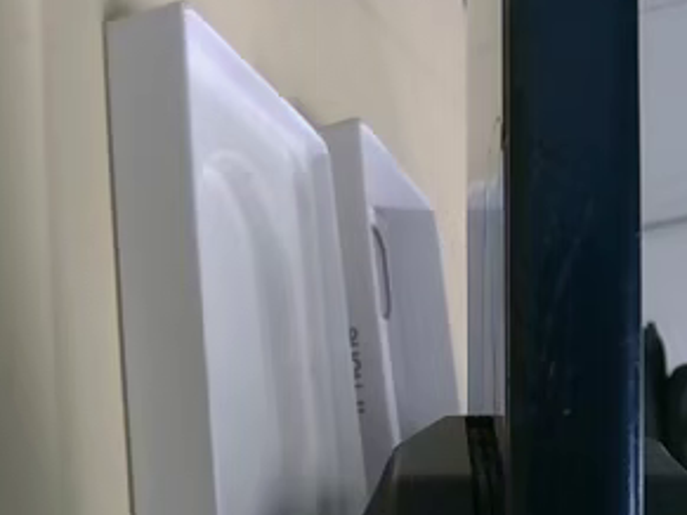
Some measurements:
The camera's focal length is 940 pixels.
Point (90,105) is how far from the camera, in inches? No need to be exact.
About 9 in
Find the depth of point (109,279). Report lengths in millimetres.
About 211 mm
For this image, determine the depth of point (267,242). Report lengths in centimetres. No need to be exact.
About 28 cm
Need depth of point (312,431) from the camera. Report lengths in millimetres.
About 280 mm
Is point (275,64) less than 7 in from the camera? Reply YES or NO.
NO
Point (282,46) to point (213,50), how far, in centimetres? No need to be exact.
About 10 cm
